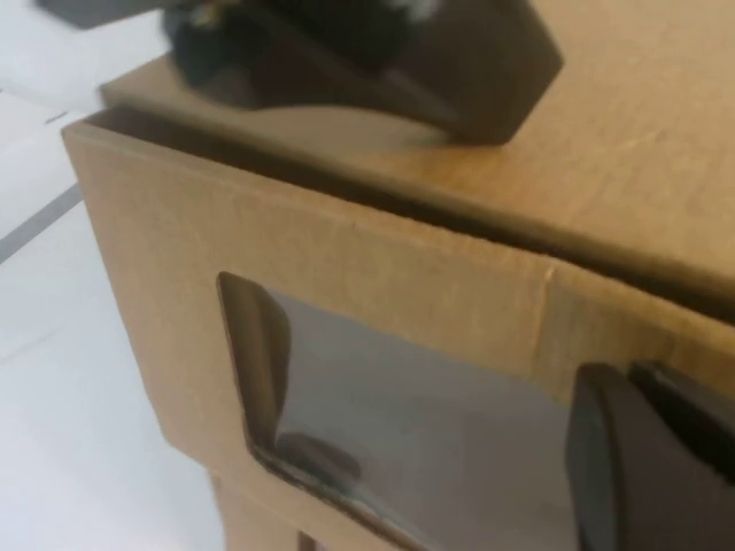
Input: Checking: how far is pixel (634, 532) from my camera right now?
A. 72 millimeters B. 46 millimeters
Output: A.
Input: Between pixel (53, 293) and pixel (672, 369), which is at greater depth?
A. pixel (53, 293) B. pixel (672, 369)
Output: A.
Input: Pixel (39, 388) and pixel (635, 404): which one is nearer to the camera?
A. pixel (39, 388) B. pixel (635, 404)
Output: B.
